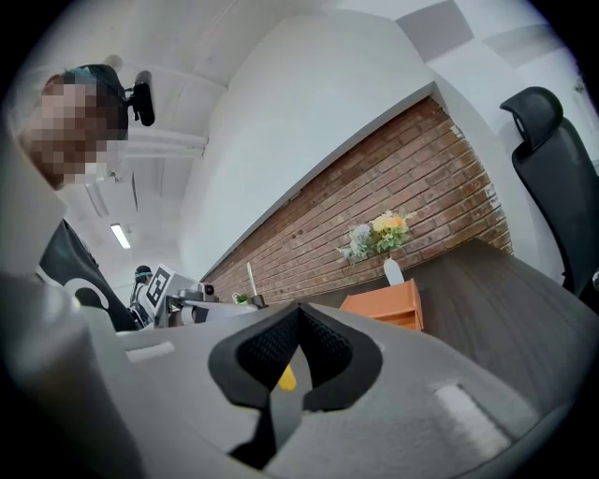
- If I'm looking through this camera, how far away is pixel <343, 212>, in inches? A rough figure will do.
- approx. 30 in
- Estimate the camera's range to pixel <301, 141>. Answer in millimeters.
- approx. 677 mm
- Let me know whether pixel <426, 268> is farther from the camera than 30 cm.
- yes
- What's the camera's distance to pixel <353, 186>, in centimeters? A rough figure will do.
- approx. 70 cm
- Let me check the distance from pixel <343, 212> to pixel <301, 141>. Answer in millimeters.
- approx. 452 mm
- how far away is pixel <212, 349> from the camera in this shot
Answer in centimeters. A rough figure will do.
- approx. 5 cm
